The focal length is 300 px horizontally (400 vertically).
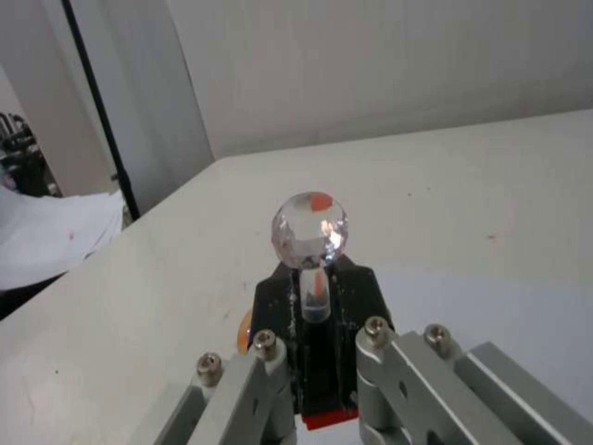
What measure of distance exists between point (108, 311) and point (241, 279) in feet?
0.52

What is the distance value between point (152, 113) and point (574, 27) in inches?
31.29

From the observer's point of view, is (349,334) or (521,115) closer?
(349,334)

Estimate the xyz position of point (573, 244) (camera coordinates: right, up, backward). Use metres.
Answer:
(0.211, -0.011, -0.226)

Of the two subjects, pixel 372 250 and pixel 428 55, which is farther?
pixel 428 55

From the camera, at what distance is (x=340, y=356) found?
3.81 inches

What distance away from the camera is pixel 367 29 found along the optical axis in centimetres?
45.1

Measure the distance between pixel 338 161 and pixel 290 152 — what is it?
12.1 cm

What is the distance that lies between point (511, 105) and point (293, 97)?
0.34 m

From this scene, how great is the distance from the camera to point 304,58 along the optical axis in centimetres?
50.4

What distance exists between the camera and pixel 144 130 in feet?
2.57

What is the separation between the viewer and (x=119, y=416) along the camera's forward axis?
228mm

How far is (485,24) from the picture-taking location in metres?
0.39

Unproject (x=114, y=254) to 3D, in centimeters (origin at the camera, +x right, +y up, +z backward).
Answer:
(-27.7, -3.4, -45.1)

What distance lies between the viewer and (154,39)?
2.138 ft

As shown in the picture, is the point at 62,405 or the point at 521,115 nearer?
the point at 62,405

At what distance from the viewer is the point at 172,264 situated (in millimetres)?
375
